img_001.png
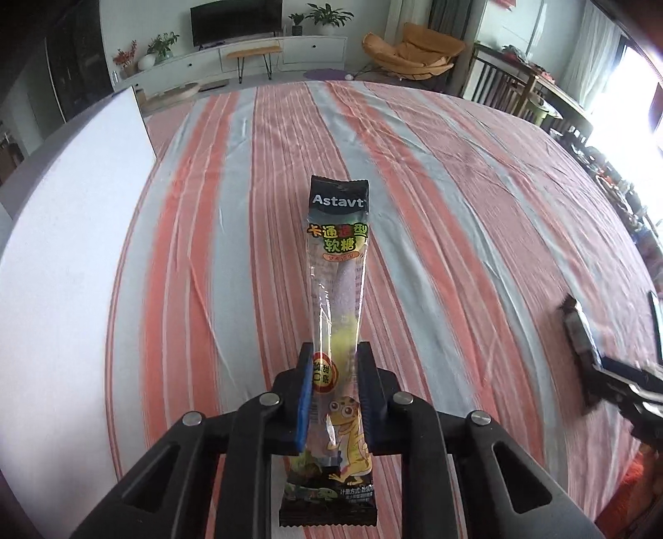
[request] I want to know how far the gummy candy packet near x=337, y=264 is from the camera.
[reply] 0.128 m
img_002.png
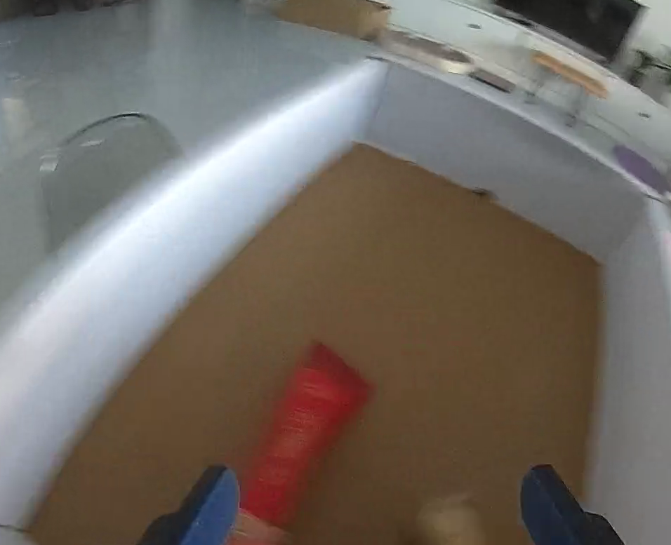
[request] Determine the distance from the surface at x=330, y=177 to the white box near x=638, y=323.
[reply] 0.267 m
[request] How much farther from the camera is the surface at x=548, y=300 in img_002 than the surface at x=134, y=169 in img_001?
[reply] 0.142 m
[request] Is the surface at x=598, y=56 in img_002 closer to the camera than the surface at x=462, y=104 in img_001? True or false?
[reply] false
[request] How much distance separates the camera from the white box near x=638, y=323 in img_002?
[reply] 0.250 m
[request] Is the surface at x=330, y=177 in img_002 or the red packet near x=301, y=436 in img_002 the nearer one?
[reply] the red packet near x=301, y=436 in img_002
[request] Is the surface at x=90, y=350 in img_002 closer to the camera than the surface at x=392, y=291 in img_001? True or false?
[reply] false
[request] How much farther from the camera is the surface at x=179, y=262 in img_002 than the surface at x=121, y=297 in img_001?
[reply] 0.102 m
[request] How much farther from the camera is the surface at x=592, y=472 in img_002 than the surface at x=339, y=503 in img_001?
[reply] 0.140 m
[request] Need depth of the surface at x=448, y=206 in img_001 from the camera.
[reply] 0.210 m
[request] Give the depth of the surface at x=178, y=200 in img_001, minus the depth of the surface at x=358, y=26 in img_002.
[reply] -2.219 m
